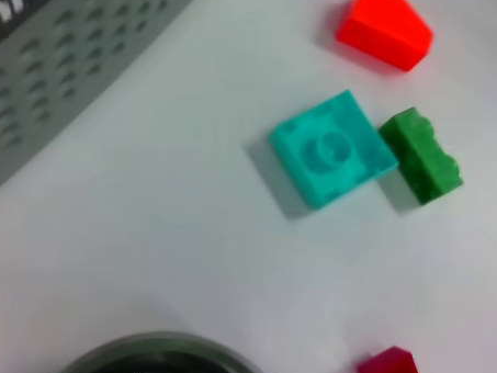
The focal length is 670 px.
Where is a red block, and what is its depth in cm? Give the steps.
Location: (383, 26)
Edge pixels: (351, 8), (429, 47)
Size in pixels = √((429 − 351)² + (47 − 8)²) = 87 px
Real size ≈ 3.2 cm
Distance from the camera = focal length × real size ÷ size in pixels = 670 × 3.2 ÷ 87 = 24.6 cm
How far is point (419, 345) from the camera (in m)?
0.225
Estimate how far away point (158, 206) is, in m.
0.226
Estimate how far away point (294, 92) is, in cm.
25.0
